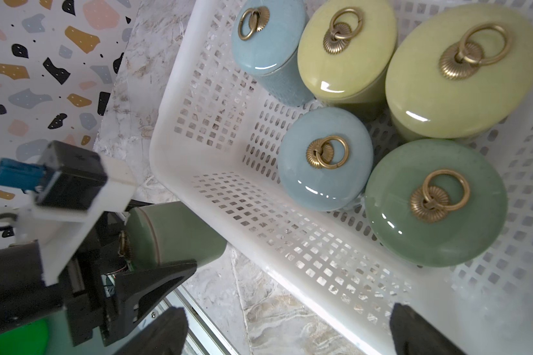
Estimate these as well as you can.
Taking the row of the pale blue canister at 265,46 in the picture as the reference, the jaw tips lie below it.
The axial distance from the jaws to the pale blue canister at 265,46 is 16.7cm.
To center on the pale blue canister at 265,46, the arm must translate left.
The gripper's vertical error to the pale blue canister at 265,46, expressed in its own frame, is 11.1cm up.
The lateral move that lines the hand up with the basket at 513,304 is 13.2cm to the right.
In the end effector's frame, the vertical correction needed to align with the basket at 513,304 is 2.5cm down.
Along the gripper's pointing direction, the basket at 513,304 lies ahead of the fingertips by 2.7cm.
